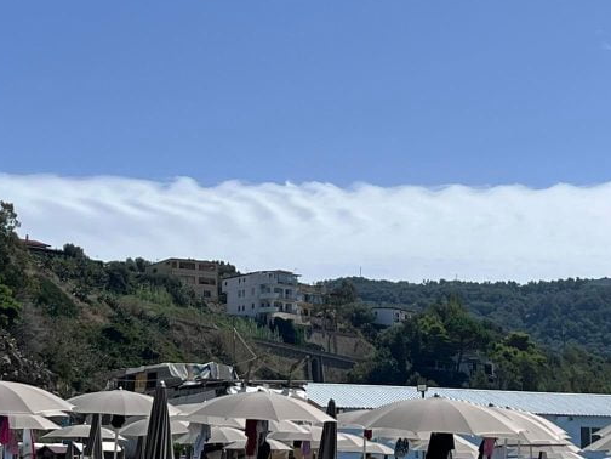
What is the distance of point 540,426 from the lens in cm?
1551

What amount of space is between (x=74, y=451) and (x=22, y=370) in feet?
107

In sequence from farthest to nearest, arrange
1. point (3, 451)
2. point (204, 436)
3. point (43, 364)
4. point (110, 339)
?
point (110, 339) → point (43, 364) → point (204, 436) → point (3, 451)

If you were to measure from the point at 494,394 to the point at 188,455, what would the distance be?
42.0ft

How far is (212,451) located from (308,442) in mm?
3021

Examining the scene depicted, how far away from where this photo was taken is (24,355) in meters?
63.6

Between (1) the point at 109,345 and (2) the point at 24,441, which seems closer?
(2) the point at 24,441

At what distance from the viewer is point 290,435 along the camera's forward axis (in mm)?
22247

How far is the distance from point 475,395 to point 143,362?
34.9 meters

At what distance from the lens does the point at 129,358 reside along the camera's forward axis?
7500cm

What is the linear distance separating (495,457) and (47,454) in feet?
31.4

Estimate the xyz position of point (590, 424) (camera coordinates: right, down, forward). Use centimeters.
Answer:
(1066, 727, 4856)

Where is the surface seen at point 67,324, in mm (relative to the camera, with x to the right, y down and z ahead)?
(-13117, 5247, 73118)

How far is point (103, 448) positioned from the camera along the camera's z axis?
2760cm

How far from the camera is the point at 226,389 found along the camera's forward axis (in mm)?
47471

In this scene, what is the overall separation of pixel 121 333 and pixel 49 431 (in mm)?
52697

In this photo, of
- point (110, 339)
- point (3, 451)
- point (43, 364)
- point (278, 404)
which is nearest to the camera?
point (278, 404)

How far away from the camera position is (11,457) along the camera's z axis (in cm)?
1967

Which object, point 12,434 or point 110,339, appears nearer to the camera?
point 12,434

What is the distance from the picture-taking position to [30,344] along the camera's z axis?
66.0m

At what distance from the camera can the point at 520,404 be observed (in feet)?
156

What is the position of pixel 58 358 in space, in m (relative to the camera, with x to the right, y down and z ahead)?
(-12.28, 6.44, 66.15)
